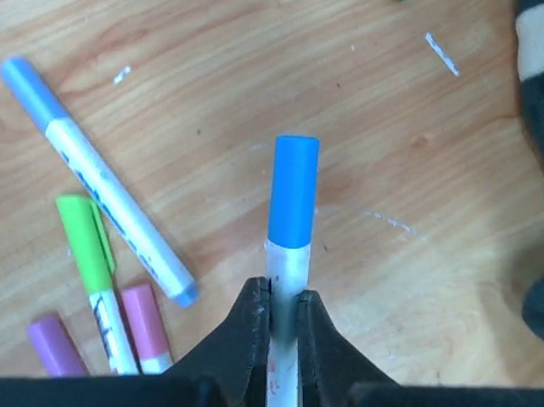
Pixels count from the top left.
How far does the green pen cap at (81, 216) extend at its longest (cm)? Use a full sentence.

Lengthwise, the green pen cap at (81, 216) comes in at around 4.0cm.

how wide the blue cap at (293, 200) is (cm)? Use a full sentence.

The true width of the blue cap at (293, 200) is 1.2cm.

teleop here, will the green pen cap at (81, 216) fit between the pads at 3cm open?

Yes

